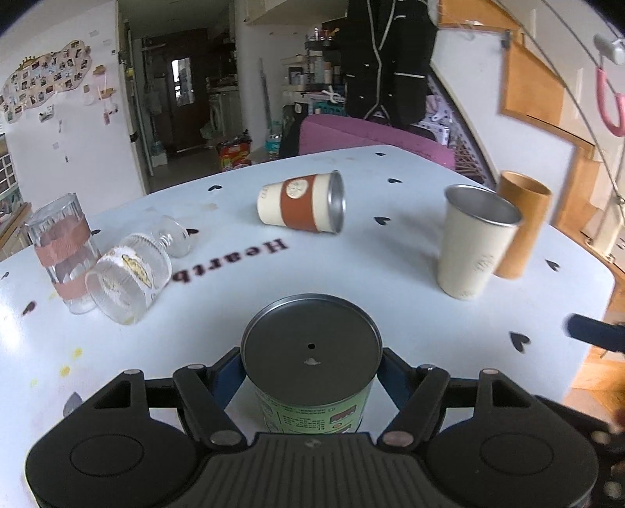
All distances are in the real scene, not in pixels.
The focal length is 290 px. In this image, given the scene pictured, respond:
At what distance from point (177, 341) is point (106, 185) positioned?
2436mm

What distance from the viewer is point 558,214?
0.520m

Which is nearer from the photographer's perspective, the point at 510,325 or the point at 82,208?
the point at 510,325

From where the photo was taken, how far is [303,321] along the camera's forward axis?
14.2 cm

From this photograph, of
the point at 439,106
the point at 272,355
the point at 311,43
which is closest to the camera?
the point at 272,355

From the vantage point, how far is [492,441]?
0.167 ft

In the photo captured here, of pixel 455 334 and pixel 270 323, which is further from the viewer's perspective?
pixel 455 334

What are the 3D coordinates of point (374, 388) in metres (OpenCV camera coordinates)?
(0.049, 0.081, 0.214)

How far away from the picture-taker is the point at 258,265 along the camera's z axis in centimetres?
33.8

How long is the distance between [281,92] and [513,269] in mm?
2380

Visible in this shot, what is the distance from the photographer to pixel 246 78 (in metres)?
1.968

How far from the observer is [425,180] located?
0.552 metres

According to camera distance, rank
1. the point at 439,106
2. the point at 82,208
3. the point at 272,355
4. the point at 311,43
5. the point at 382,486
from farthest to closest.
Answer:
the point at 82,208 → the point at 311,43 → the point at 439,106 → the point at 272,355 → the point at 382,486

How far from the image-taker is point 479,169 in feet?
2.338

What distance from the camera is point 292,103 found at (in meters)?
1.667

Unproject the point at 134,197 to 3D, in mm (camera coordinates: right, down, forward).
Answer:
(-1519, -746, 2094)

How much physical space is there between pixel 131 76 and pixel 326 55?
1848 millimetres

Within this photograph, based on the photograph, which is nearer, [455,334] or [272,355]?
[272,355]

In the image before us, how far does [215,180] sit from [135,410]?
577 millimetres

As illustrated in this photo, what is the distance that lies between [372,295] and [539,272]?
10.40 inches

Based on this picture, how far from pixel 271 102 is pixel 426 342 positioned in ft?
7.974

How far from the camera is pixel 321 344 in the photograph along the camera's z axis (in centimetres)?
13.3

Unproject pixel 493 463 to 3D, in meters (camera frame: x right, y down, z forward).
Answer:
(0.039, 0.038, 0.044)
